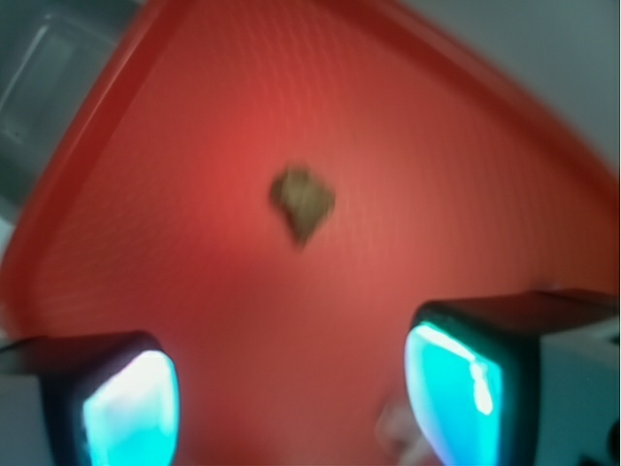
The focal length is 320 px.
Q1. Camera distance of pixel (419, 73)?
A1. About 0.179m

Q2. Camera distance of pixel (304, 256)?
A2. About 0.179m

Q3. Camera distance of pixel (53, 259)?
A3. About 0.178m

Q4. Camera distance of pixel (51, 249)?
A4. About 0.178m

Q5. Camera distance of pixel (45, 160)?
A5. About 0.178m

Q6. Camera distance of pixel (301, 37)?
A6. About 0.178m

